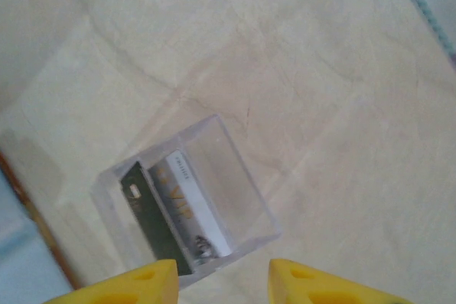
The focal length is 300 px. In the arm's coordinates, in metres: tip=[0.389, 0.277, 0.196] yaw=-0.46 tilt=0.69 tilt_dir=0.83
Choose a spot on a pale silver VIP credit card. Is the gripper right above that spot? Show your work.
Pale silver VIP credit card: pixel (192, 214)
Going straight down, the gripper lands at: (183, 246)
Error right in the picture ≈ 0.006 m
Error up in the picture ≈ 0.023 m
Picture right, in the arm's axes = (cos(yaw), sin(yaw)) = (cos(-0.46), sin(-0.46)) = (0.896, -0.444)
Picture up, in the arm's axes = (-sin(yaw), cos(yaw)) = (0.444, 0.896)
Move = error right × picture right + error up × picture up = 0.006 × (0.896, -0.444) + 0.023 × (0.444, 0.896) = (0.016, 0.018) m
Target = tip + move = (0.389, 0.277) + (0.016, 0.018) = (0.405, 0.295) m
Distance to move = √(0.016² + 0.018²) = 0.024 m
Lined up (within 0.02 m)? 0.024 ≥ 0.02, so no
